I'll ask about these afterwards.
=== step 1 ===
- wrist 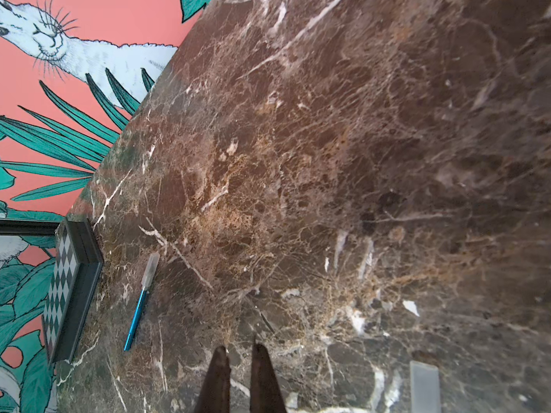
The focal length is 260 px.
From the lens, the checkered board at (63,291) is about 413 mm away.
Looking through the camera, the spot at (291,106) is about 208 mm away.
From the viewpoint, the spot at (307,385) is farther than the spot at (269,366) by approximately 98 mm.
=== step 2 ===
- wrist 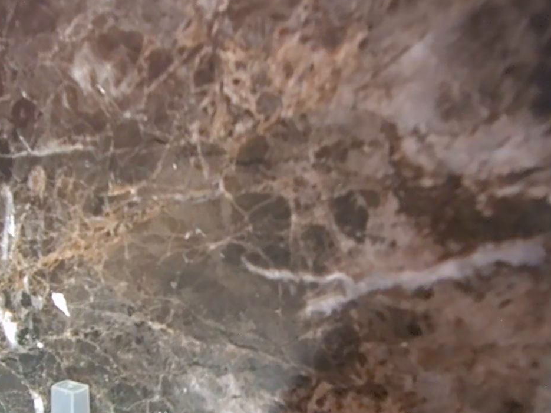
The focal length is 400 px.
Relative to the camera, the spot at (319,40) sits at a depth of 88 mm.
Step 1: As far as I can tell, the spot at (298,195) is 198 mm from the camera.
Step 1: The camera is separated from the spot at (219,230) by 245 mm.
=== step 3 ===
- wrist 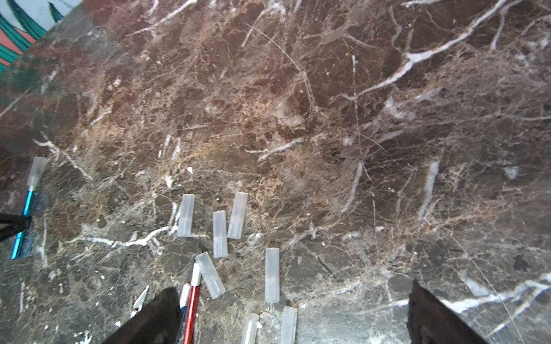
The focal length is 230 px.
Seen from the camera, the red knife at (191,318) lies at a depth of 234 mm.
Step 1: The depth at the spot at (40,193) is 521 mm.
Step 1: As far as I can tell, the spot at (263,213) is 215 mm from the camera.
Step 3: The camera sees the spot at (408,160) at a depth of 173 mm.
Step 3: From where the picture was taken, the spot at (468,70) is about 162 mm away.
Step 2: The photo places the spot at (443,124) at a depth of 80 mm.
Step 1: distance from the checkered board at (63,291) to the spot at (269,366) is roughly 508 mm
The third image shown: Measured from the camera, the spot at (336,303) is 184 mm away.
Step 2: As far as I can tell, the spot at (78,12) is 112 mm from the camera.
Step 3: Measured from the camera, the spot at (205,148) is 254 mm away.
